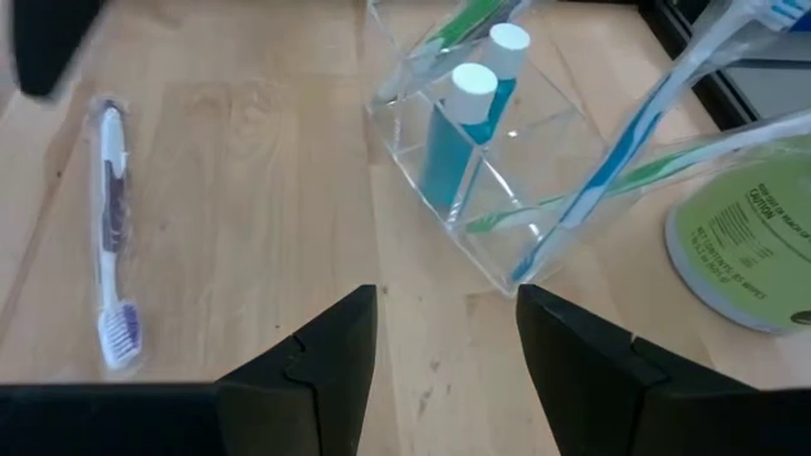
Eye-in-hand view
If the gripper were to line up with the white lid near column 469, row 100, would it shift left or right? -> right
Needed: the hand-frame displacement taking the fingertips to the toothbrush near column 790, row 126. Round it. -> 0.14 meters to the right, then 0.04 meters up, then 0.07 meters forward
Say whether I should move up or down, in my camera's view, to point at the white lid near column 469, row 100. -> up
